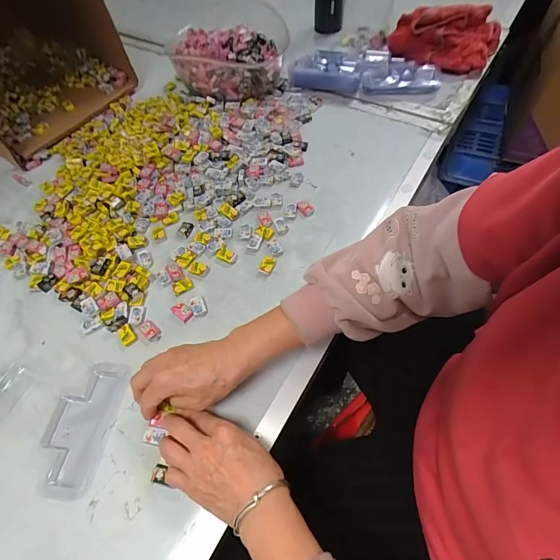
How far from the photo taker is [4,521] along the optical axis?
0.363 metres

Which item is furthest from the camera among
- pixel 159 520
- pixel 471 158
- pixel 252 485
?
pixel 471 158

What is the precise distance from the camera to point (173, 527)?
1.150ft

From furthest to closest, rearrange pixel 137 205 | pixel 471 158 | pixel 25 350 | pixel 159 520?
pixel 471 158, pixel 137 205, pixel 25 350, pixel 159 520

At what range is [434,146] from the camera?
61.0 cm

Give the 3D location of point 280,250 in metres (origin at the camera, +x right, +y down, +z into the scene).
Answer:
(0.000, -0.041, 0.508)

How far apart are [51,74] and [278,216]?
0.648 meters

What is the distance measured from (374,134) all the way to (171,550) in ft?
2.134

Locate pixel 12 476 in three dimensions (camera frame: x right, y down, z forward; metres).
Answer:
(-0.287, 0.211, 0.383)

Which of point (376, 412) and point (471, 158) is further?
point (471, 158)

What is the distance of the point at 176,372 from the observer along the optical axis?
0.347m

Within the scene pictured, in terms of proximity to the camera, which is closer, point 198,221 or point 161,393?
point 161,393

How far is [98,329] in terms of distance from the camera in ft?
1.516

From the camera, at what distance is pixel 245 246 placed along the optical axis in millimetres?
519

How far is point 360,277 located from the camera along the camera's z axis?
34.8 cm

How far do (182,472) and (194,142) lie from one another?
1.639 feet

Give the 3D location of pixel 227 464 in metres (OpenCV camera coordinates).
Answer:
(-0.048, 0.170, 0.328)

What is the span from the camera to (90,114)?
0.695m

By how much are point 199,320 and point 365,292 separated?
22.7cm

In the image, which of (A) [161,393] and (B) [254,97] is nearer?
(A) [161,393]

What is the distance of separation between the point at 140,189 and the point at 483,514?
1.859 feet

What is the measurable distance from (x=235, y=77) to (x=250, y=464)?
0.632 metres

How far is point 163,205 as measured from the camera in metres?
0.556
